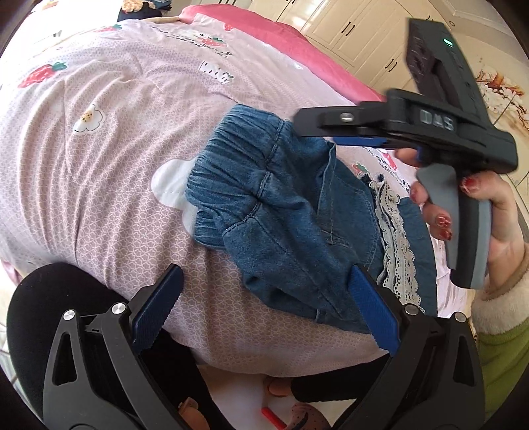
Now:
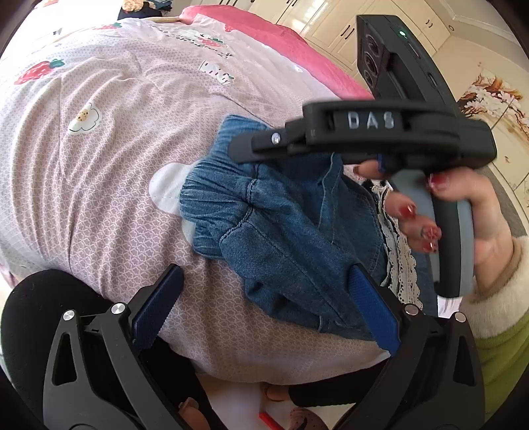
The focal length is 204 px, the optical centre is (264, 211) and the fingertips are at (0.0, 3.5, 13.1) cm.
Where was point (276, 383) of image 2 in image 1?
[275, 375]
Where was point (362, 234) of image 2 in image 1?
[359, 227]
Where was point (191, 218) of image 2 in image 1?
[198, 204]
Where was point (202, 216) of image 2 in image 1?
[209, 205]
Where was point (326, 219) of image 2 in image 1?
[323, 211]
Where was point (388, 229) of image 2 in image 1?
[386, 224]
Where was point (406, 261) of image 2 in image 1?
[403, 255]
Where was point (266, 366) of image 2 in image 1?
[264, 357]
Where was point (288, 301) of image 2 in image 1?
[286, 294]
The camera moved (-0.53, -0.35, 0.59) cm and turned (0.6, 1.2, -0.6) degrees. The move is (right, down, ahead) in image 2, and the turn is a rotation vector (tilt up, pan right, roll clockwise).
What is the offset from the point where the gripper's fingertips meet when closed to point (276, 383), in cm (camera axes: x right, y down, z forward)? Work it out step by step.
In image 1: (275, 375)
Lens distortion: too large to triangulate
Depth: about 12.3 cm
Right of the camera: about 1.0 cm
Down from the camera: about 14.2 cm
Offset = (right, down, depth) - fingertips = (1.0, 14.2, 12.3) - (0.0, 3.5, 13.1) = (1.0, 10.7, -0.8) cm
Is that point where the fingertips would close? no
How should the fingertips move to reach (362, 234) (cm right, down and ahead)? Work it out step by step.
In image 1: (359, 227)
Lens distortion: small
Without the rotation = (359, 227) rotated by (-0.6, -1.2, 0.6) degrees = (354, 230)
Parallax in x = 354 - 362 = -8 px, too small to triangulate
Depth: about 17.6 cm
Right of the camera: about 9.3 cm
Down from the camera: about 2.2 cm
Offset = (right, down, depth) - fingertips = (9.3, 2.2, 17.6) - (0.0, 3.5, 13.1) = (9.3, -1.3, 4.5) cm
Is that point where the fingertips would close? no
